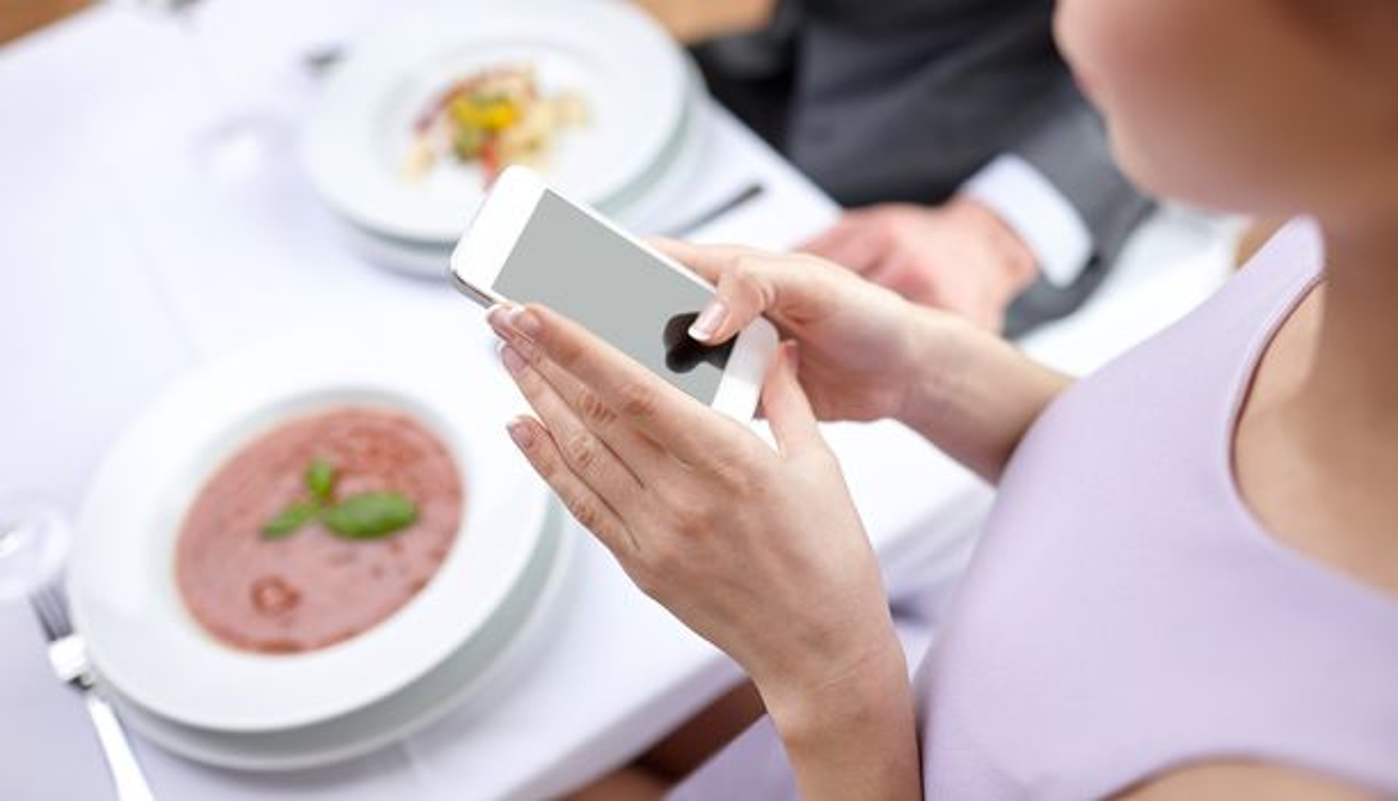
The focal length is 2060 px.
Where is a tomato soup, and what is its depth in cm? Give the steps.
Location: (316, 552)
Edges: (188, 607), (449, 451)
Size in pixels = sqrt((449 - 188)^2 + (607 - 451)^2) = 304 px
Actual size: about 13.8 cm
Depth = focal length * actual size / size in pixels = 2060 * 13.8 / 304 = 93.5 cm
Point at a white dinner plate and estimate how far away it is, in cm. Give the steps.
Location: (220, 429)
Edges: (83, 635), (518, 401)
Size in pixels = sqrt((518 - 83)^2 + (635 - 401)^2) = 494 px
Actual size: about 22.3 cm
Depth = focal length * actual size / size in pixels = 2060 * 22.3 / 494 = 93.0 cm
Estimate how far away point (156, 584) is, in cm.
92.6
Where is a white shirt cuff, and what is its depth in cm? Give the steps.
Location: (1035, 216)
Edges: (989, 163), (1081, 273)
Size in pixels = sqrt((1081 - 989)^2 + (273 - 163)^2) = 143 px
Actual size: about 8.1 cm
Depth = focal length * actual size / size in pixels = 2060 * 8.1 / 143 = 116.7 cm
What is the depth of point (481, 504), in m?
0.932
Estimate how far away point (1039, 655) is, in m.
0.791
